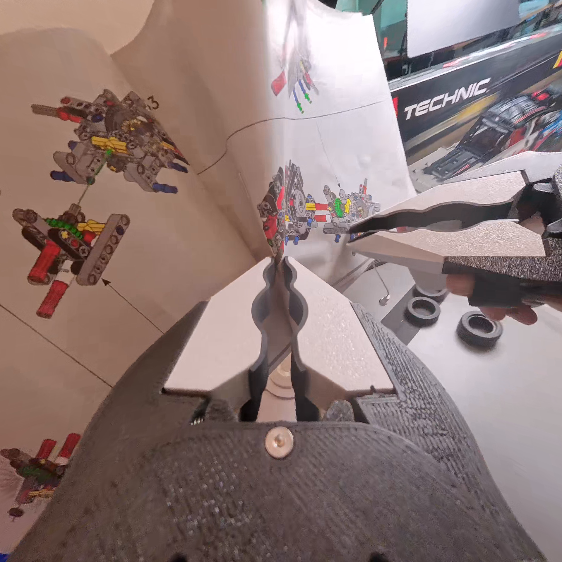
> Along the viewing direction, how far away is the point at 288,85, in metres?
0.155 metres.
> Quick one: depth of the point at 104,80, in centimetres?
10.9 centimetres.
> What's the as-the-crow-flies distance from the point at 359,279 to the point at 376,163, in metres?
0.238 metres.
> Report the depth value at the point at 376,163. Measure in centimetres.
22.2 centimetres.
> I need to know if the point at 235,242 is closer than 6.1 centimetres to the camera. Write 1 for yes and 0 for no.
0
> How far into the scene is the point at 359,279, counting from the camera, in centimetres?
42.8 centimetres.
